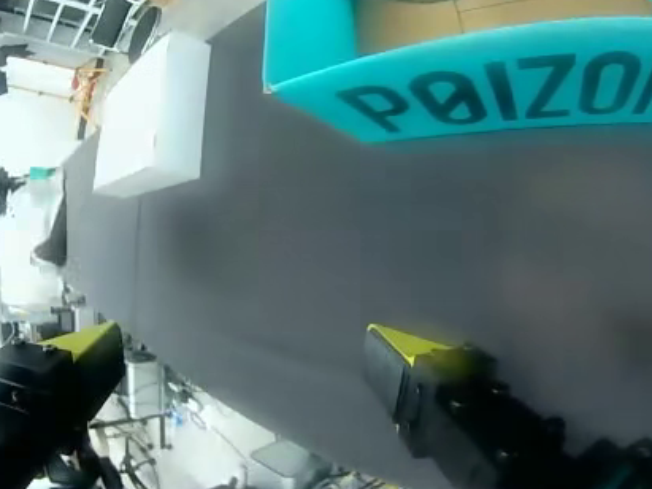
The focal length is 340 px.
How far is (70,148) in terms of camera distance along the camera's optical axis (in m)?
3.478

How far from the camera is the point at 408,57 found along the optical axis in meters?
0.180

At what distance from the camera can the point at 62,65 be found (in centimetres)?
315.3

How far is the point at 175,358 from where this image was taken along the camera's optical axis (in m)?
0.602

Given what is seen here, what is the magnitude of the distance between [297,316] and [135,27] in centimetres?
200.5

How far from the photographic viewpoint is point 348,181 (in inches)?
15.12

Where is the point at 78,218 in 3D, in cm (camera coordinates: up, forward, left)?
(9.2, 114.7, 104.6)

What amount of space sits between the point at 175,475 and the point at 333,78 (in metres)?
2.879

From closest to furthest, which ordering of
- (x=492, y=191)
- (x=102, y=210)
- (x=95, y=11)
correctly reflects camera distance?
(x=492, y=191)
(x=102, y=210)
(x=95, y=11)

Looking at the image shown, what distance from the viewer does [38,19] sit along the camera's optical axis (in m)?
2.633

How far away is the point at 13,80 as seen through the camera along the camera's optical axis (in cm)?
259.8

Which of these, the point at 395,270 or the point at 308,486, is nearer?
the point at 395,270

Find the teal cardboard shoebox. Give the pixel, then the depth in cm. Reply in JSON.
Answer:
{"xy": [497, 94], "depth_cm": 20.9}

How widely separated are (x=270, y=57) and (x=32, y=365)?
27.0cm

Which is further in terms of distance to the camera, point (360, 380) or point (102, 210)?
point (102, 210)

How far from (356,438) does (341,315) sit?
0.159 m

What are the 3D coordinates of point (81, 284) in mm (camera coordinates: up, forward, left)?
(-189, 1071, 951)

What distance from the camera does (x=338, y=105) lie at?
264 mm
